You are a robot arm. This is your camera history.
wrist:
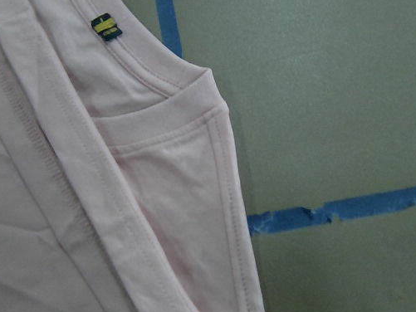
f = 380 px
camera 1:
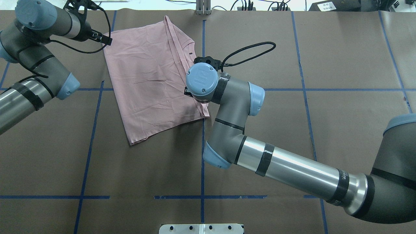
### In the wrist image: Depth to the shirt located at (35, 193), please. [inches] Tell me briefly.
Approximately 7 inches.

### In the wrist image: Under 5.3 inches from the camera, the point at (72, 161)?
no

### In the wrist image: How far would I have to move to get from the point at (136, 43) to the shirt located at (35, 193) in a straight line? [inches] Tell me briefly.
Straight line: 4 inches.

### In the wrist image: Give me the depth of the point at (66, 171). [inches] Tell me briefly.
Estimated at 8 inches.

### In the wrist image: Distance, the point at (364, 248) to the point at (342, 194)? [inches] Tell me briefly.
I'd say 1 inch.

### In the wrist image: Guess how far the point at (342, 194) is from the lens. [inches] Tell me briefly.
Maybe 7 inches.

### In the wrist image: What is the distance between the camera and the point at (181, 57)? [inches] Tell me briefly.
Looks like 8 inches.

